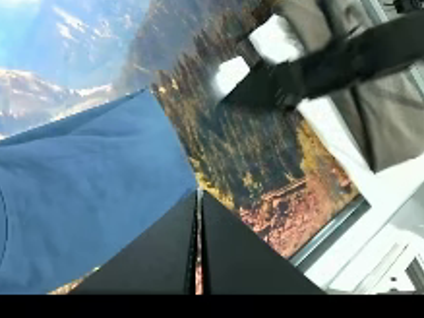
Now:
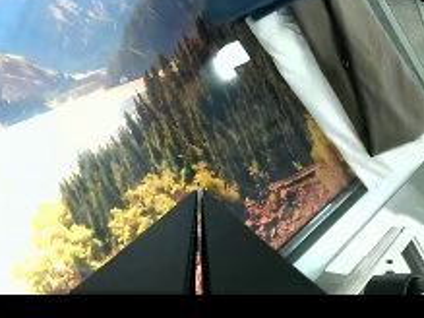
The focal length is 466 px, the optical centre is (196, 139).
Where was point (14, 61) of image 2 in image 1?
[21, 76]
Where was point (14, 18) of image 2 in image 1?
[22, 35]
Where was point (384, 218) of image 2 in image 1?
[388, 234]
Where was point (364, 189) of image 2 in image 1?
[368, 205]
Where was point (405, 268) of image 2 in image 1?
[409, 286]
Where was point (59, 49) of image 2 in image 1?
[64, 65]
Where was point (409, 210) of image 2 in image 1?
[413, 226]
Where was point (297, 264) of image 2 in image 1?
hidden
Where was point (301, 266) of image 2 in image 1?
hidden
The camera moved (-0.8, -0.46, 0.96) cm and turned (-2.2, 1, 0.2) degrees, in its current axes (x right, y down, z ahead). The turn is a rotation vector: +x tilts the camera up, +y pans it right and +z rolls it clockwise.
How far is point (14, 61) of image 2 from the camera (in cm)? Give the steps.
In image 1: (21, 76)
Lens distortion: small
With the camera's turn undone = (21, 76) rotated by (2.2, -1, -0.2) degrees = (10, 58)
Disparity in x = 10 - 14 = -4 px, too small to triangulate
Depth: about 54.1 cm
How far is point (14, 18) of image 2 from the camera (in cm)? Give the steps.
In image 1: (22, 35)
Lens distortion: small
With the camera's turn undone = (22, 35) rotated by (2.2, -1, -0.2) degrees = (11, 16)
Disparity in x = 11 - 14 = -3 px, too small to triangulate
Depth: about 55.5 cm
